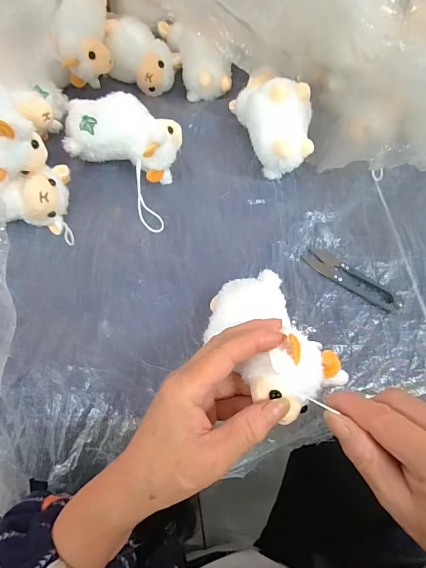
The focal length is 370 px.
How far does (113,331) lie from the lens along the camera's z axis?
1.098 ft

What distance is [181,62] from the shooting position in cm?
44.5

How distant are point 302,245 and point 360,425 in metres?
0.21

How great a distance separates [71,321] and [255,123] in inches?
10.61

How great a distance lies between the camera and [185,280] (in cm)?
36.0

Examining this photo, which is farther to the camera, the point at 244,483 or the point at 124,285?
the point at 244,483

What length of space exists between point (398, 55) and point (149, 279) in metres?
0.28

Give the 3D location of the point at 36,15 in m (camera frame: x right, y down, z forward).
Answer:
(-0.145, -0.221, 0.301)

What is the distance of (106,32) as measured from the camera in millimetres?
430

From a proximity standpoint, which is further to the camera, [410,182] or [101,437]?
[410,182]

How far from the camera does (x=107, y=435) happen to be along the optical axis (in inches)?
11.95

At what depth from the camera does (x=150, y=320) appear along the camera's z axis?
0.34 metres

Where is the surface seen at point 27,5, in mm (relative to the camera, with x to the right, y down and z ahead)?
(-146, -220, 289)

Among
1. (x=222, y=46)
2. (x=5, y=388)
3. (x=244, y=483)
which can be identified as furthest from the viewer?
(x=244, y=483)

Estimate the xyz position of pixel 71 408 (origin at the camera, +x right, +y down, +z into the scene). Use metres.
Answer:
(-0.118, 0.103, 0.303)

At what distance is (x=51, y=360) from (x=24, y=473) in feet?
0.31

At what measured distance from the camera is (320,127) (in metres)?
0.42

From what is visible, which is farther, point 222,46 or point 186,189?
point 186,189

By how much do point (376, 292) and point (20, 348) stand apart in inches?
13.11

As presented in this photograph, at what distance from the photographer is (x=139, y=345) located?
0.33 m

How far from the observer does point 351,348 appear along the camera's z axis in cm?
33.9

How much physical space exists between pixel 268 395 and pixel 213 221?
0.21 m

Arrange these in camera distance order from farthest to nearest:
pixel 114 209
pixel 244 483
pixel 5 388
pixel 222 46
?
pixel 244 483 → pixel 114 209 → pixel 222 46 → pixel 5 388
